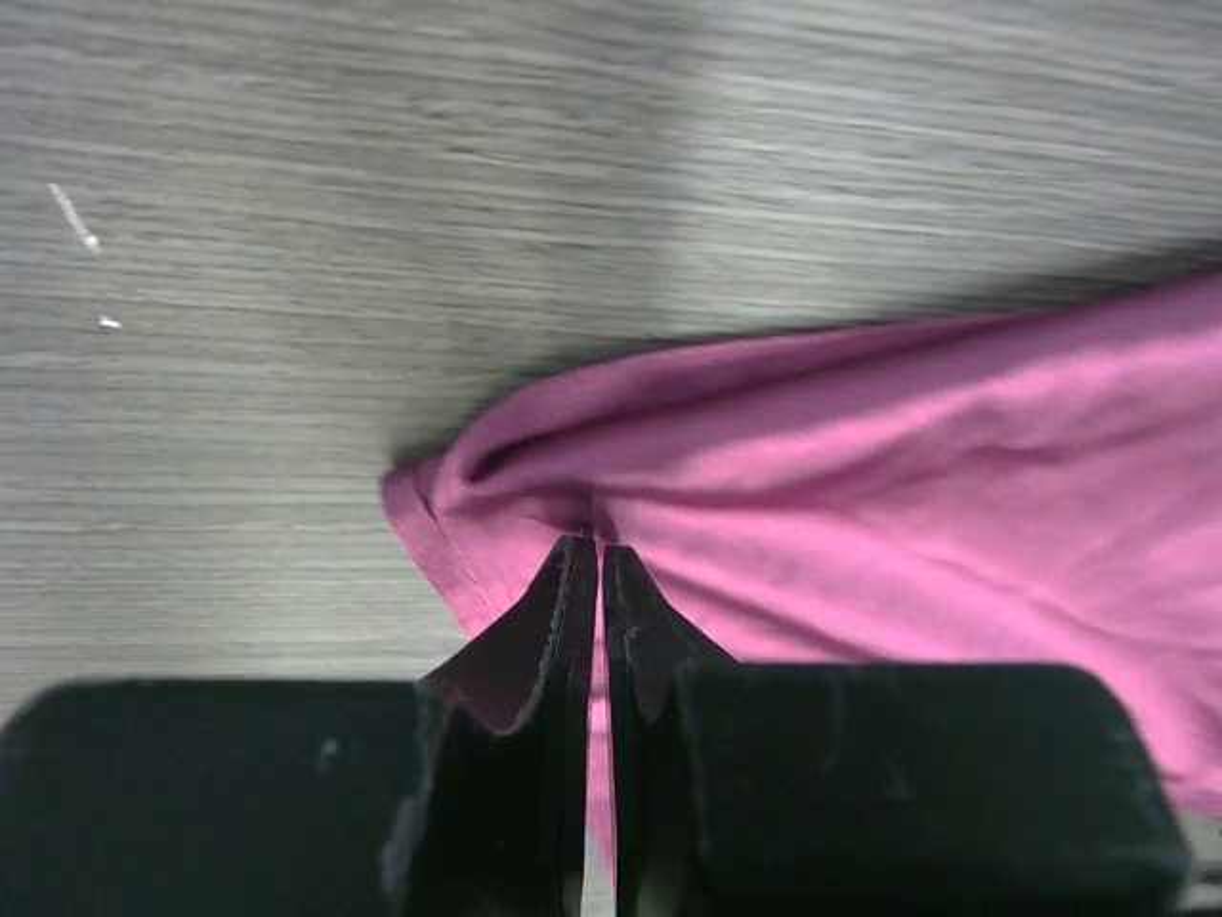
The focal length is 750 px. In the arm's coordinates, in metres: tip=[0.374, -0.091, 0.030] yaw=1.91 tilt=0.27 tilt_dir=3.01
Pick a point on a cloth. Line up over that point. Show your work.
Cloth: pixel (978, 488)
Spot straight below the gripper: (589, 518)
Offset right in the image ≈ 0.088 m
Offset up in the image ≈ 0.000 m
Image right, in the arm's axes = (cos(yaw), sin(yaw)) = (cos(1.91), sin(1.91)) = (-0.333, 0.943)
Image up, in the arm's axes = (-sin(yaw), cos(yaw)) = (-0.943, -0.333)
Move = offset right · image right + offset up · image up = 0.088 · (-0.333, 0.943) + 0.000 · (-0.943, -0.333) = (-0.029, 0.083) m
New position = tip + move = (0.374, -0.091) + (-0.029, 0.083) = (0.345, -0.008) m
Distance to move = √((-0.029)² + 0.083²) = 0.088 m
Lined up to begin with (within 0.02 m)? 0.088 ≥ 0.02, so no
